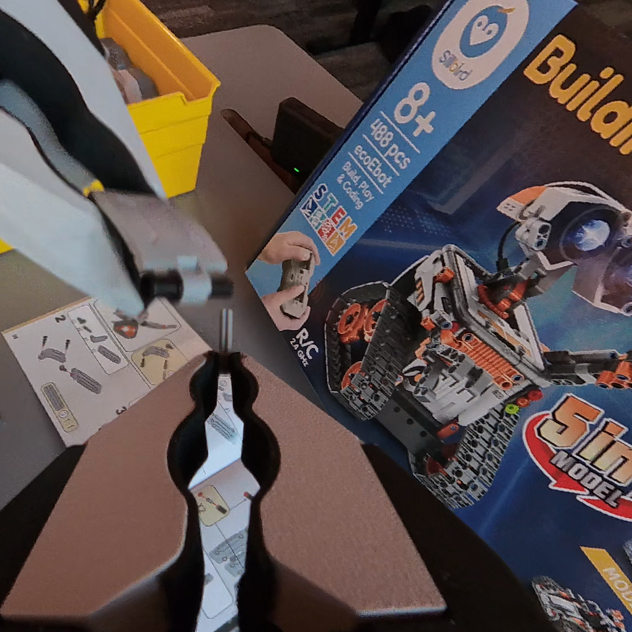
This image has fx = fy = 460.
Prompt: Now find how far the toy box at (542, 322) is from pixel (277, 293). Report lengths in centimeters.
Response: 17.2 centimeters

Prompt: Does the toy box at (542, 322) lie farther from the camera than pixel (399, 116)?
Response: No

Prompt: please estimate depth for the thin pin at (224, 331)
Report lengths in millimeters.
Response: 150 millimeters

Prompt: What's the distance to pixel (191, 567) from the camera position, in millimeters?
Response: 66 millimeters

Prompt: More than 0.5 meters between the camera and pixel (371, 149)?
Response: No

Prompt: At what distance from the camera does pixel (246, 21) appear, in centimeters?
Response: 233.8 centimeters

